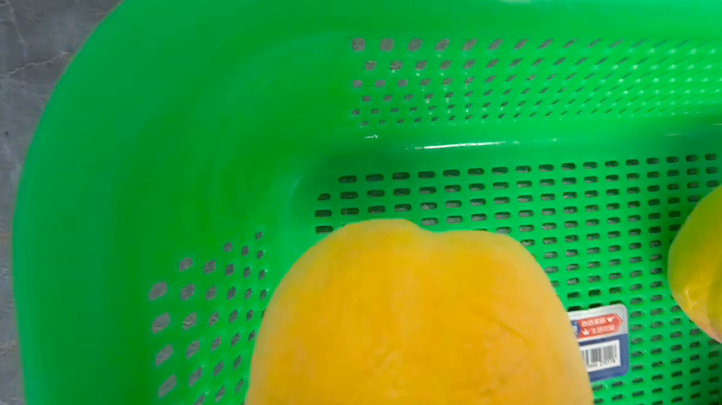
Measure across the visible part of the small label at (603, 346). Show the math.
True size ≈ 3.5 cm
Edges: (597, 308), (609, 379)
Size in the image = √((609 - 597)² + (379 - 308)²) = 72 px
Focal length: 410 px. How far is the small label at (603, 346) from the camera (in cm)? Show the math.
Distance = focal length × true size / size in the image = 410 × 3.5 / 72 = 19.9 cm
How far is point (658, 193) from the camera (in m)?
0.210
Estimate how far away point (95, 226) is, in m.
0.082
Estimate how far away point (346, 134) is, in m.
0.167
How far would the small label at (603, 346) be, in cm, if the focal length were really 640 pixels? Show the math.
Distance = focal length × true size / size in the image = 640 × 3.5 / 72 = 31.1 cm
